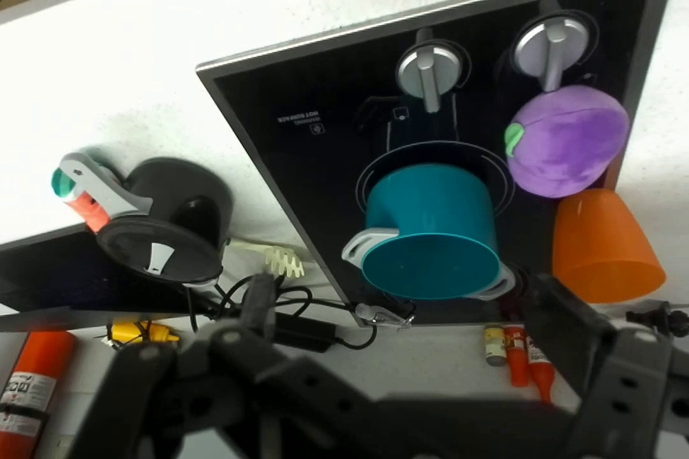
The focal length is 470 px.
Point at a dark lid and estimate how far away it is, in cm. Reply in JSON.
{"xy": [160, 249], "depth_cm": 40.9}
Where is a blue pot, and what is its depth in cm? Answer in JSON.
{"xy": [423, 250], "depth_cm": 45.1}
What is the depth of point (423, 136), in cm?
38.0
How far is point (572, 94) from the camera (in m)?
0.289
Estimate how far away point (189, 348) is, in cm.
12.1
